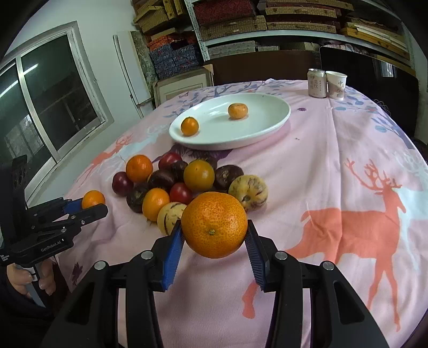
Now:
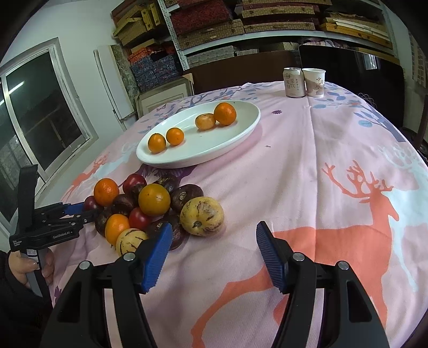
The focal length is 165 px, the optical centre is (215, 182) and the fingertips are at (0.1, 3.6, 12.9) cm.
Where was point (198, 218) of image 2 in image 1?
[248, 193]
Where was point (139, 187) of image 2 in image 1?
[180, 164]
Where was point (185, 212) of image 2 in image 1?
[236, 187]
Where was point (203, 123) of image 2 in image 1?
[237, 111]
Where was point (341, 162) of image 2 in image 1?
[360, 160]
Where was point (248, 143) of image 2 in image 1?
[279, 135]
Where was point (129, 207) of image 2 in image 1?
[170, 183]
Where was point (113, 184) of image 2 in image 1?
[147, 160]
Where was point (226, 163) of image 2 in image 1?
[261, 149]
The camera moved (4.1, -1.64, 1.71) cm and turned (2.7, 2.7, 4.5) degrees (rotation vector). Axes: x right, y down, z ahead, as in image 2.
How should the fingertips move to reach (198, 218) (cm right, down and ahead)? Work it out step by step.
In image 1: (248, 193)
Lens distortion: small
Corrected for the turn = (248, 193) rotated by (-2.7, -2.7, -4.5) degrees = (241, 198)
Parallax in x = 241 - 198 = 43 px
Pixels from centre = 241 - 215 = 26 px
Depth = (focal length * move right - pixels from centre * move ahead) / parallax = (165 * 4.1 - 26 * 1.71) / 43 = (676.5 - 44.46) / 43 = 632.04 / 43 = 14.7 cm
Right of the camera = (x - centre x) * depth / focal length = (198 - 215) * 14.7 / 165 = -1.5 cm
Down from the camera = (y - centre y) * depth / focal length = (218 - 182) * 14.7 / 165 = 3.2 cm
Offset = (right, down, depth) - fingertips = (-1.5, 3.2, 14.7) - (0.1, 3.6, 12.9) = (-1.6, -0.4, 1.8) cm
Is that point where the fingertips would close? no
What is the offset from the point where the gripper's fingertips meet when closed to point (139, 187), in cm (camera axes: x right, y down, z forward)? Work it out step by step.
In image 1: (180, 164)
Lens distortion: too large to triangulate
Depth by eye ≈ 19.8 cm
Right of the camera ≈ -9.8 cm
Down from the camera ≈ 0.7 cm
Offset = (right, down, depth) - fingertips = (-9.8, 0.7, 19.8) - (0.1, 3.6, 12.9) = (-9.9, -2.9, 6.9) cm
Is that point where the fingertips would close? no
